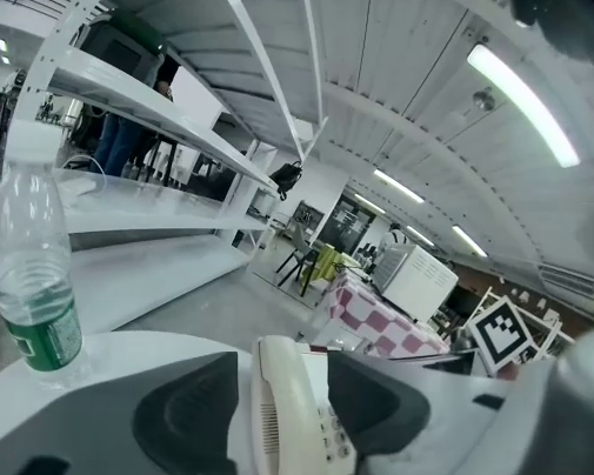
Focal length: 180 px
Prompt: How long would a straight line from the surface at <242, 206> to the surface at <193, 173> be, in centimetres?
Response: 136.8

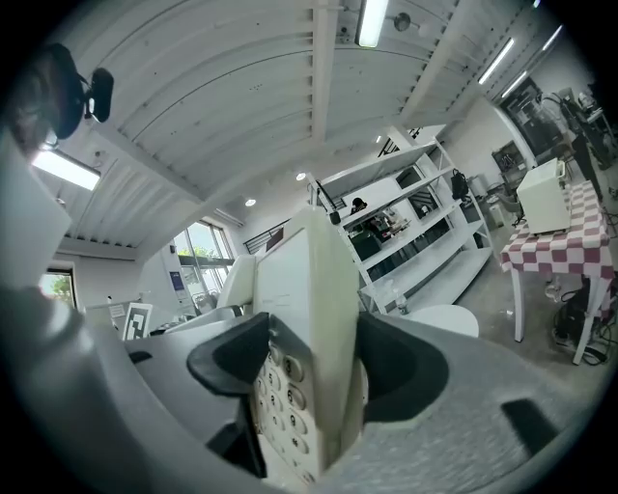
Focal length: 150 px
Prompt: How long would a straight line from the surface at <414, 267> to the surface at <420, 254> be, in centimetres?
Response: 46.2

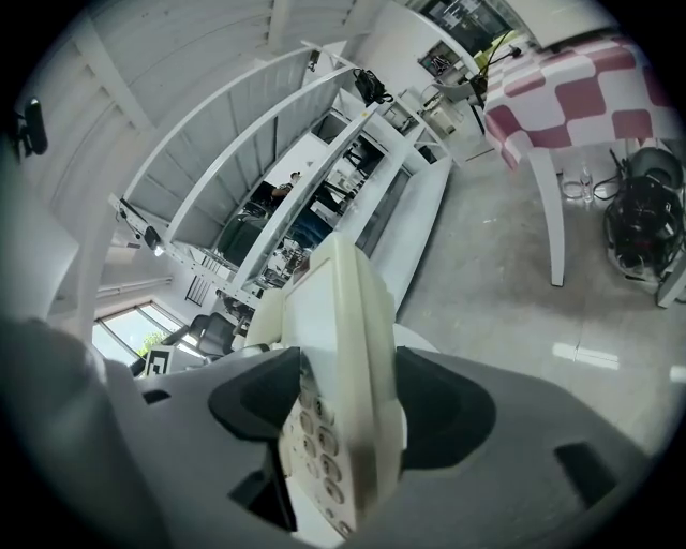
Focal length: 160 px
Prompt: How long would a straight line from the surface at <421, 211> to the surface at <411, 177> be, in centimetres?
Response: 89.2

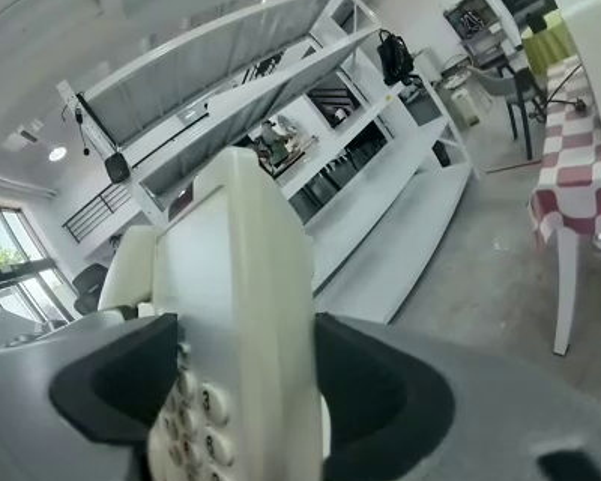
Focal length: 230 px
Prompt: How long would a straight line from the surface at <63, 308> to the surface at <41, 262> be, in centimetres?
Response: 138.5

